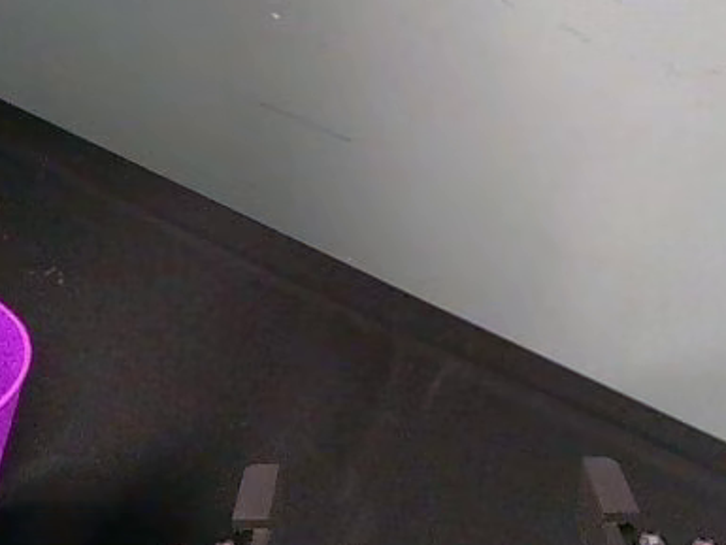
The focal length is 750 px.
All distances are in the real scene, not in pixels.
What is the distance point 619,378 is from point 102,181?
533 millimetres

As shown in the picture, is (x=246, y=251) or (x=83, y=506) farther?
(x=246, y=251)

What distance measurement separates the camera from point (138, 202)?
42.4 centimetres

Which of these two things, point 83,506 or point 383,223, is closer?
point 83,506

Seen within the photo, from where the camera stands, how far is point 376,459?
0.323 metres

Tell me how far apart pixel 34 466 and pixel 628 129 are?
537 mm

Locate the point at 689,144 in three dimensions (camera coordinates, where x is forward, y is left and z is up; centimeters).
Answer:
(62.1, -27.9, 11.0)

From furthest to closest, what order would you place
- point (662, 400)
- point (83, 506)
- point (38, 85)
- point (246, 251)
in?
point (38, 85), point (662, 400), point (246, 251), point (83, 506)

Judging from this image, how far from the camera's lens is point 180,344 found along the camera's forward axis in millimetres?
345

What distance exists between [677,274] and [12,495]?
584 millimetres

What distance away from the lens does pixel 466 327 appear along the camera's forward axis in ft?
1.398

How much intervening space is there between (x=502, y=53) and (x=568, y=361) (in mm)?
313

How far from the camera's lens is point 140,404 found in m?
0.310

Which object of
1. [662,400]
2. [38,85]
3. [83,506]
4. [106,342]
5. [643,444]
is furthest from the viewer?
[38,85]

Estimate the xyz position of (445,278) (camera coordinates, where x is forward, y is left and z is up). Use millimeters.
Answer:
(756, -84, -5)

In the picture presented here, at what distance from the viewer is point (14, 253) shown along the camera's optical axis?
1.189ft

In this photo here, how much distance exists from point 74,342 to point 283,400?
0.094 m

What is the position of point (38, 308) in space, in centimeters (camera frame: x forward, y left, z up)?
(33.8, 14.6, -1.6)

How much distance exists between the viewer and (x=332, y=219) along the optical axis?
2.532ft

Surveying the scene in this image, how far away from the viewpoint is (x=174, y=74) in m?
0.760

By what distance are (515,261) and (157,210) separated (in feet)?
1.311

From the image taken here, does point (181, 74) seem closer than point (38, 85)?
Yes

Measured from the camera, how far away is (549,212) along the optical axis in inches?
27.13
